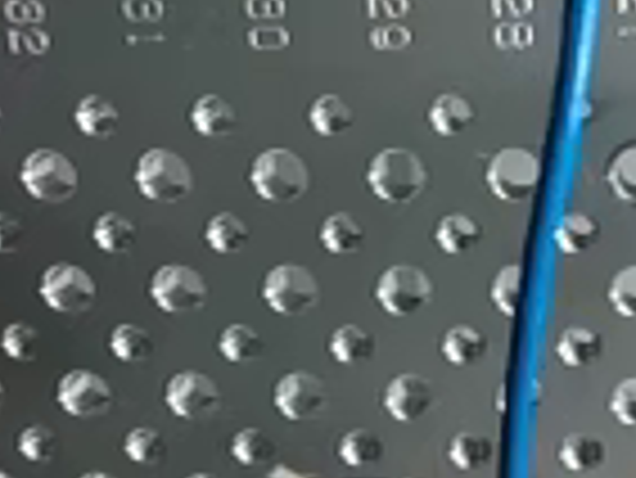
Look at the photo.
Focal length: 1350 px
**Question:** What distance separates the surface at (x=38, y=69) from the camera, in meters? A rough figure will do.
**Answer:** Around 0.24 m

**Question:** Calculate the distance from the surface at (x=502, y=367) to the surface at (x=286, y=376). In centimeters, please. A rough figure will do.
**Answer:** Around 4 cm

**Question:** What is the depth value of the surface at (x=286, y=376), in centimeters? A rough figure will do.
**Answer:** Around 24 cm

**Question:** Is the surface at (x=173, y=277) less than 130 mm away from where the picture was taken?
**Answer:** No

